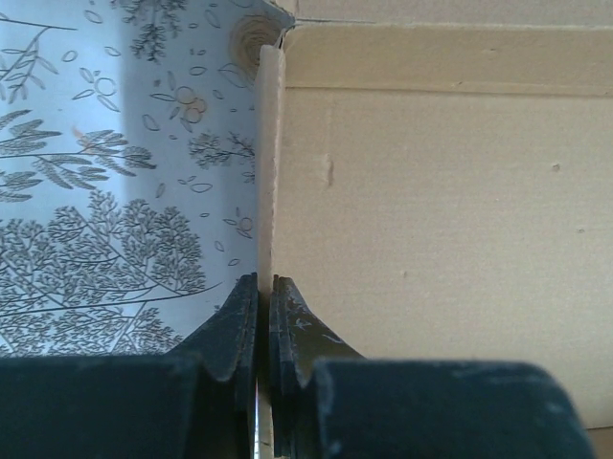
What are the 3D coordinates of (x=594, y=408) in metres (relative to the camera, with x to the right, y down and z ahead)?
(0.160, 0.101, 0.239)

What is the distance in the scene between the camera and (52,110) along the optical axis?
6.48 inches

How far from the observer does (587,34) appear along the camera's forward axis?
0.479 feet

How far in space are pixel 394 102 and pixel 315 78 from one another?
3.8 cm

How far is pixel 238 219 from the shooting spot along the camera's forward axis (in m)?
0.219

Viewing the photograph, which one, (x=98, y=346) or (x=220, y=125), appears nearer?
(x=98, y=346)

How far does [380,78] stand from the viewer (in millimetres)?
174

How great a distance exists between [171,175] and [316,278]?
8.6 centimetres

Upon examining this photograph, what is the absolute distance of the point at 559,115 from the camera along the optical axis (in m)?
0.204

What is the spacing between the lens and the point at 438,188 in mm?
196

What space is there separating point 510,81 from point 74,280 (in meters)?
0.211

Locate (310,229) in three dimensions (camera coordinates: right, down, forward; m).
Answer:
(0.001, 0.000, 0.185)

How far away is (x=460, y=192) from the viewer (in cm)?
19.9

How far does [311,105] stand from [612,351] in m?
0.211

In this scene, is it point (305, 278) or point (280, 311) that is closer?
point (280, 311)

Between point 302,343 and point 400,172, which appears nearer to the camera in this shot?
point 302,343

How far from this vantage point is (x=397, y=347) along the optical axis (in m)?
0.205
